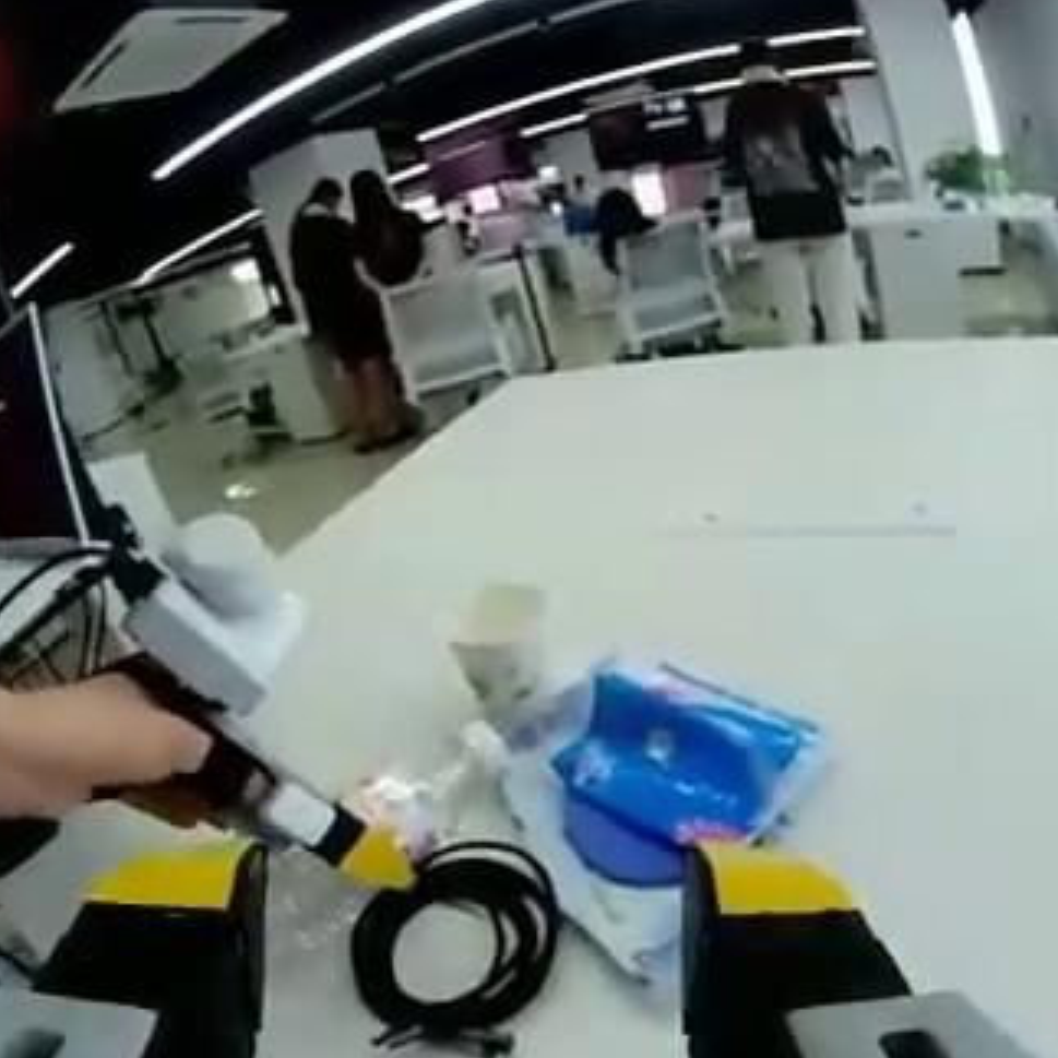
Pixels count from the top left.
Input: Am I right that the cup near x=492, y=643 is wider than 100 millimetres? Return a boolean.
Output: False
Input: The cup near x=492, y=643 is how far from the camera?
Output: 44.9 centimetres
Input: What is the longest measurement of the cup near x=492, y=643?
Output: 8.5 centimetres
